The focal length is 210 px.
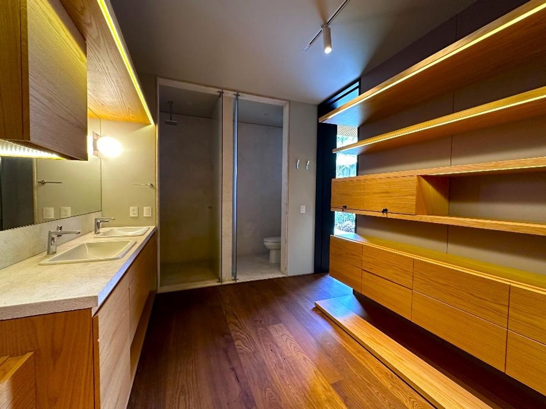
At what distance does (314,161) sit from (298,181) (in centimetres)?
42

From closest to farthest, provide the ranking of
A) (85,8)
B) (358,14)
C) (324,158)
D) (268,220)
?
(85,8) < (358,14) < (324,158) < (268,220)

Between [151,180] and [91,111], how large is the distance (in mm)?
831

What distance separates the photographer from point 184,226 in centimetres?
387

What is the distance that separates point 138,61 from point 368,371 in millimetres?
3502

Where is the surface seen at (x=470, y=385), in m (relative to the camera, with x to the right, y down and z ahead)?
(1.29, 1.18, 1.39)

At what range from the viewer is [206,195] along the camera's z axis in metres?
3.96

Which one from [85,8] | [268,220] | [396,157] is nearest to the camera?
[85,8]

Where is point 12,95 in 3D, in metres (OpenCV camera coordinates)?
(-0.89, -0.37, 0.73)

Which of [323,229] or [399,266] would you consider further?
[323,229]

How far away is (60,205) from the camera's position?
5.29 feet

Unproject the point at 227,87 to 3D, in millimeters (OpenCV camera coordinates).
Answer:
(-604, -1542, 2818)

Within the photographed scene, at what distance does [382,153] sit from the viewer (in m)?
2.27

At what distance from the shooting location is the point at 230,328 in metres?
2.03

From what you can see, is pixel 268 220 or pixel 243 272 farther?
pixel 268 220

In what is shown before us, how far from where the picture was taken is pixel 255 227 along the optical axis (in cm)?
439

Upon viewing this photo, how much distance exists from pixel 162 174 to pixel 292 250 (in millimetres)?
2551

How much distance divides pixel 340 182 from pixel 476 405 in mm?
1923

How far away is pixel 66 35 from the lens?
0.97 metres

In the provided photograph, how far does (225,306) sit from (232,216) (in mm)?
1154

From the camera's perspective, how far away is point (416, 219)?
1.63 metres

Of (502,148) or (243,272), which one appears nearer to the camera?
(502,148)

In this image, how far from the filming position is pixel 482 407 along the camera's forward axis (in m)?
1.24
